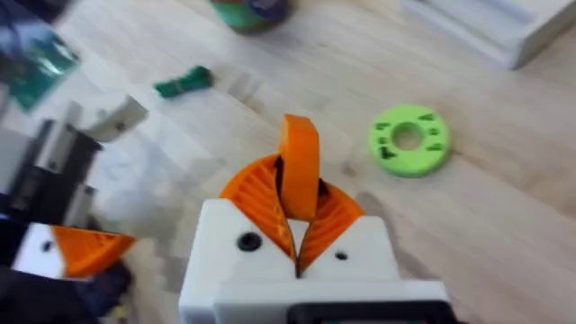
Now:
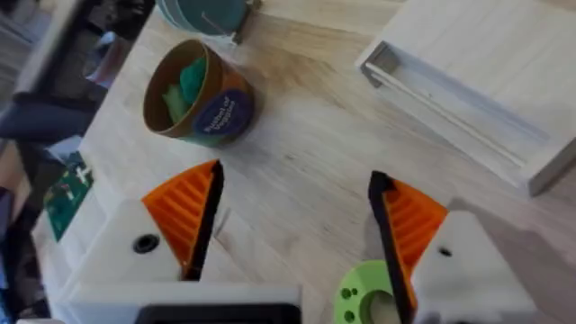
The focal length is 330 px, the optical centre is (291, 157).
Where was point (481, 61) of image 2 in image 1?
out of view
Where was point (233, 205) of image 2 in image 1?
[262, 78]
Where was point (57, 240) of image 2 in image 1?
[25, 112]
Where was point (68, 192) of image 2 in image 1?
[44, 67]
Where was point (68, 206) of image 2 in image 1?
[43, 78]
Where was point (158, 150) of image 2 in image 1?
[174, 35]
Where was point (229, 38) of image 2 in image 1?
out of view
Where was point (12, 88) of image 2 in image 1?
out of view
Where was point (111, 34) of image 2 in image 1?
out of view
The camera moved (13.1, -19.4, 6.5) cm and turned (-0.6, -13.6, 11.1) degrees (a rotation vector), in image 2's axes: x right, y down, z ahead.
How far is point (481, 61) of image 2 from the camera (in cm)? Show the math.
Same point in image 1: out of view, so can't triangulate
Estimated depth: about 25.3 cm
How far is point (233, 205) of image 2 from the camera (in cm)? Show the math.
Same point in image 1: (262, 78)
Lens distortion: small
Without the rotation = (262, 78) rotated by (0.6, 13.6, -11.1) degrees = (325, 74)
Shift in y = 74 - 205 = -131 px
Pixels from centre = 74 - 157 = -83 px
Depth = (focal length * move down - pixels from centre * move ahead) / shift = (330 * (-19.4) - (-83) * 6.5) / (-131) = (-6402 - (-539.5)) / (-131) = -5862.5 / (-131) = 44.8 cm
